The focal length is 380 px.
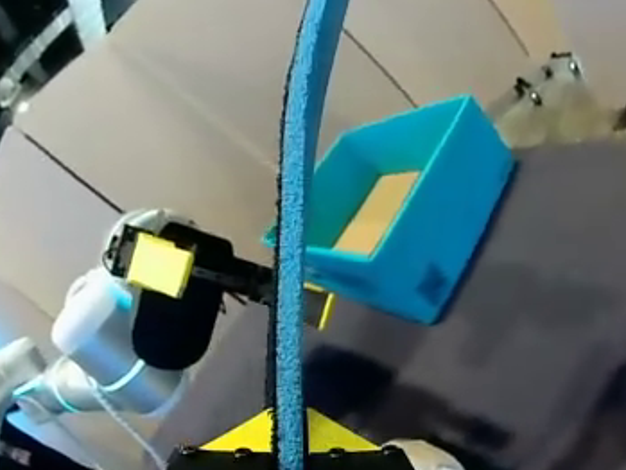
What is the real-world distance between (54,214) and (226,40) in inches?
45.81

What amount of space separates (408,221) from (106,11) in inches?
242.93

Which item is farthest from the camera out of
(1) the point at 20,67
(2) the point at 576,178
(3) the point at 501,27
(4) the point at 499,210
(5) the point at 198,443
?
(1) the point at 20,67

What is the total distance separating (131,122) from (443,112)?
147.8 cm

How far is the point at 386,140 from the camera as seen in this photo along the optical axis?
71.9 cm

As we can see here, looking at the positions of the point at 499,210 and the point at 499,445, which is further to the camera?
the point at 499,210

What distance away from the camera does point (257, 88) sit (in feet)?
5.862

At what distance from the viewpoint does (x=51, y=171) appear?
4.402 ft

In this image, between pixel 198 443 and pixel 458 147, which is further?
pixel 198 443

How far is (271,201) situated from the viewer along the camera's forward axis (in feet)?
6.254

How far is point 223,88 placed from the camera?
1.744 metres

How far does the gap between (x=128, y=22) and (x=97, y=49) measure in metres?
0.205

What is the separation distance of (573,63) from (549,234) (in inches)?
80.54

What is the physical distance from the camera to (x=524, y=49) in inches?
73.21

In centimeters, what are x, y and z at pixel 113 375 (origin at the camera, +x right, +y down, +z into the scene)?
(-18.1, 12.5, 29.3)

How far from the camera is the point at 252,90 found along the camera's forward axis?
178.3cm

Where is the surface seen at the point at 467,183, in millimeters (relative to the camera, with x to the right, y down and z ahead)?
(210, -73, 483)

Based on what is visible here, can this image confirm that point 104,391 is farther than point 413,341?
No

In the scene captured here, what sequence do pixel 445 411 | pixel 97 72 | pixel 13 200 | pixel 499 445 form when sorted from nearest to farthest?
pixel 499 445, pixel 445 411, pixel 13 200, pixel 97 72

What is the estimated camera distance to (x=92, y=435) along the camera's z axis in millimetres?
1503

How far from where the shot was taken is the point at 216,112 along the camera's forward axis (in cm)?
177.0

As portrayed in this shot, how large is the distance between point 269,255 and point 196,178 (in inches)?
20.49

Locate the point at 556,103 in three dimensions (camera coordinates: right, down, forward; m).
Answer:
(1.369, -0.773, 1.715)
